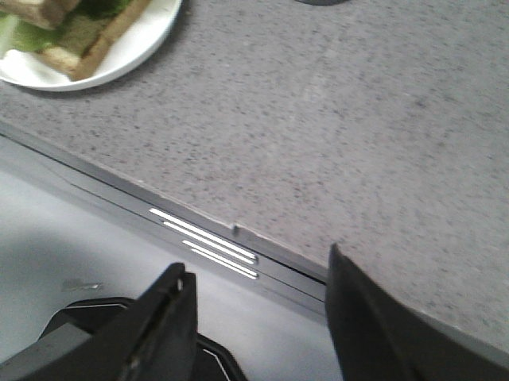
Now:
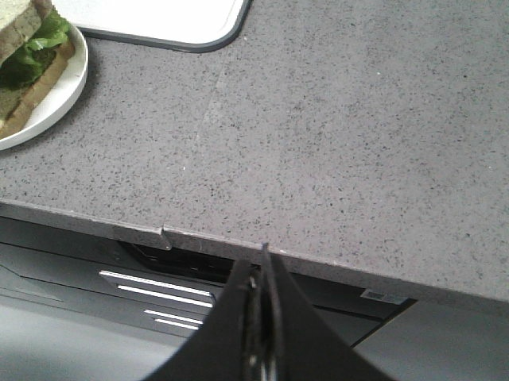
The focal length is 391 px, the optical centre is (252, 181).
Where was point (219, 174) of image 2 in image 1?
[308, 171]
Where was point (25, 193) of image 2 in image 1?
[92, 148]
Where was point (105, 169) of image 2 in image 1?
[182, 138]
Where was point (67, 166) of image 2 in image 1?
[142, 125]
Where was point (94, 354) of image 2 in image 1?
[131, 256]
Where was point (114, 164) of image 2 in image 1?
[192, 134]
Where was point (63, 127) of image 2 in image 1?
[142, 74]
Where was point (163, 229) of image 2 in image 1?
[235, 225]
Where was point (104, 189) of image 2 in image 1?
[178, 162]
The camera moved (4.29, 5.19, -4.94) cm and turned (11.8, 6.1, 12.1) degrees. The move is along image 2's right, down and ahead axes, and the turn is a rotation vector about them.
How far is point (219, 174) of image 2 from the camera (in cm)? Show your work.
Same point in image 1: (308, 171)
Lens distortion: small
Corrected for the turn = (308, 171) rotated by (-11.8, -6.1, -12.1) degrees = (272, 244)
Shift in y = 244 − 174 = 70 px
Pixels from centre = 244 − 181 = 63 px
Depth = (focal length × move down − pixels from centre × move ahead) ÷ shift = (391 × 5.19 − 63 × (-4.94)) ÷ 70 = (2029.29 − (-311.22)) ÷ 70 = 2340.51 ÷ 70 = 33.4 cm
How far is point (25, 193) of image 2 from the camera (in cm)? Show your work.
Same point in image 1: (92, 148)
Lens distortion: small
Corrected for the turn = (92, 148) rotated by (-11.8, -6.1, -12.1) degrees = (44, 270)
Shift in y = 270 − 193 = 77 px
Pixels from centre = 270 − 181 = 89 px
Depth = (focal length × move down − pixels from centre × move ahead) ÷ shift = (391 × 5.19 − 89 × (-4.94)) ÷ 77 = (2029.29 − (-439.66)) ÷ 77 = 2468.95 ÷ 77 = 32.1 cm
